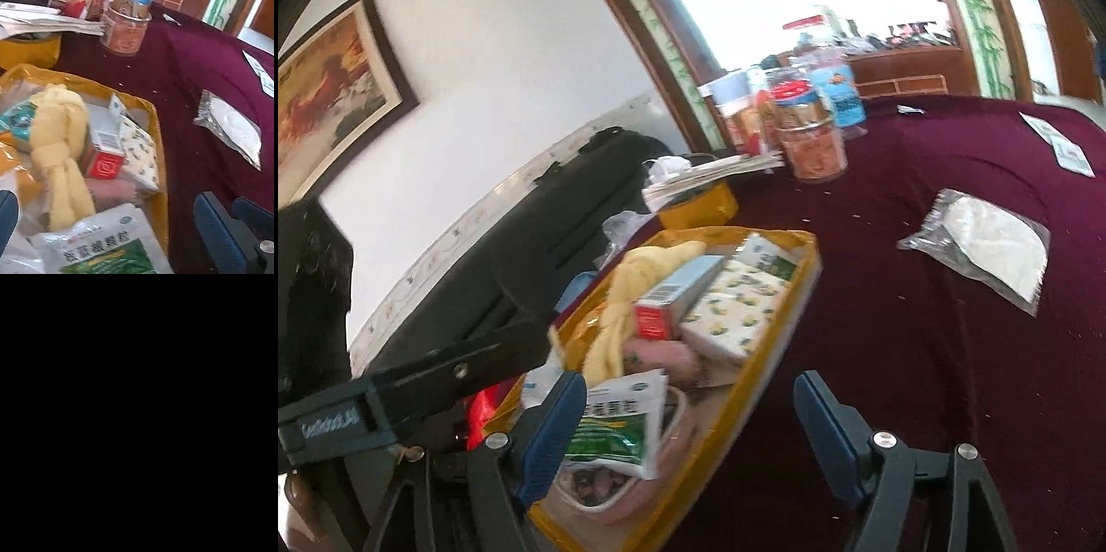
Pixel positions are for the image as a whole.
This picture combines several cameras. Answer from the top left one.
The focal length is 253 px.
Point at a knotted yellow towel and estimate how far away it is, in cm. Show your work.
Pixel: (60, 137)
Endpoints: (31, 159), (80, 155)
Apparent size = √((80 − 31)² + (159 − 155)²) = 49 px
Real size ≈ 3.9 cm
Distance from the camera = focal length × real size ÷ apparent size = 253 × 3.9 ÷ 49 = 20.1 cm
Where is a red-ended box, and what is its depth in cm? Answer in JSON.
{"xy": [106, 157], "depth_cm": 19.1}
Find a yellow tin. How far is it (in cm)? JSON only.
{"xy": [28, 46], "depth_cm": 33.7}
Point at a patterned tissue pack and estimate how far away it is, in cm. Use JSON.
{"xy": [141, 153], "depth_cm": 23.6}
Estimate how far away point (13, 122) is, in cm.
23.1
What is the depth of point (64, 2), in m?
0.47
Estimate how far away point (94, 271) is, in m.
0.14
